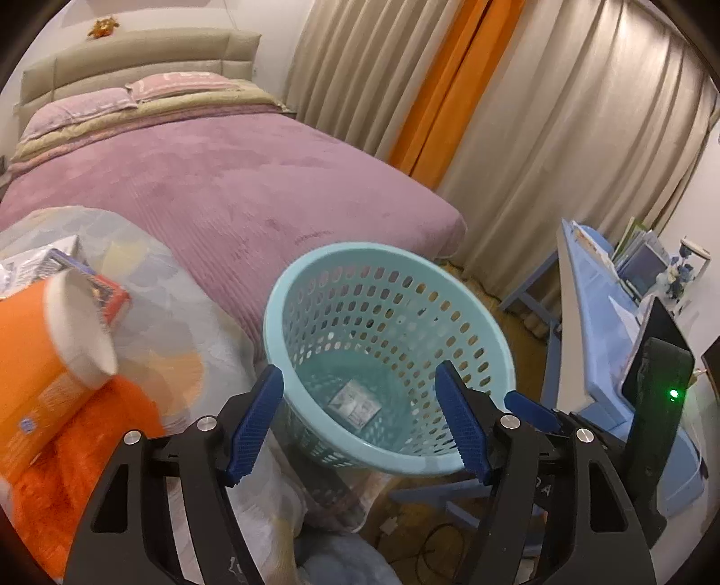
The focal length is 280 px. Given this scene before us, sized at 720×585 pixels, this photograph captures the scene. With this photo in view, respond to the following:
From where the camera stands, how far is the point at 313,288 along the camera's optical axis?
308 mm

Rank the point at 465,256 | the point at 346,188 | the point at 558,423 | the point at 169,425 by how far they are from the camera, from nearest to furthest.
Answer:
the point at 169,425, the point at 558,423, the point at 346,188, the point at 465,256

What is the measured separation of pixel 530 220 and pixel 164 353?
5.738 feet

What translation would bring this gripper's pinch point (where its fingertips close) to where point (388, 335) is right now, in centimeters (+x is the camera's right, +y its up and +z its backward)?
(4.4, -2.5, -30.4)

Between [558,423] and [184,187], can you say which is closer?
[558,423]

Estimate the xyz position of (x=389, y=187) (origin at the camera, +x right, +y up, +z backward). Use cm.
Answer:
(11.3, 42.6, -100.4)

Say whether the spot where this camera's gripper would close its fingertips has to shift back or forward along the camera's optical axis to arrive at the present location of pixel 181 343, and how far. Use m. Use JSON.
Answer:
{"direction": "forward", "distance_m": 0.029}

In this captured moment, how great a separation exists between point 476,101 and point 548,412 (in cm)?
178.5

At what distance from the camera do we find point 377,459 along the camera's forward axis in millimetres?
163

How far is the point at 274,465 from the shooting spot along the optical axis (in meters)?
0.139

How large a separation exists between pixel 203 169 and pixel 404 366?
31.23 inches

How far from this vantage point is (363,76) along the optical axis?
60.40 inches

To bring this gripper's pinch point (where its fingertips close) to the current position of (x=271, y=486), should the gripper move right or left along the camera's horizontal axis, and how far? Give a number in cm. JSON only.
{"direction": "left", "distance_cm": 5.1}

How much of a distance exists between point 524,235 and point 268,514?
175.0 centimetres

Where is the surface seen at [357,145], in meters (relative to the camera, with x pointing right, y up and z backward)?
(-0.019, 1.143, -1.846)

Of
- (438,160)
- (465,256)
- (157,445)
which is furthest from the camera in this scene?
(465,256)

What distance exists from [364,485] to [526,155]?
169.7cm

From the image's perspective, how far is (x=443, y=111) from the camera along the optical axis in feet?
4.483

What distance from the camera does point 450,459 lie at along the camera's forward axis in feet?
0.579

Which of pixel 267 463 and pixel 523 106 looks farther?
pixel 523 106

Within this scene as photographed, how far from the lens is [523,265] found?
153.3 centimetres

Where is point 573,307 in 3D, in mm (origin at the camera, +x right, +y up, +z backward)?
(501, -21, -513)

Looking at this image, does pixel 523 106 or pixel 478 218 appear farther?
pixel 478 218

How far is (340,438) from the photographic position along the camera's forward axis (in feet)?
0.548

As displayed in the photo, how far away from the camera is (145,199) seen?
51.5cm

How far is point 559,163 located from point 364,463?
1.710m

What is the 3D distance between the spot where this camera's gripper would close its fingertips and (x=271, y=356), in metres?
0.091
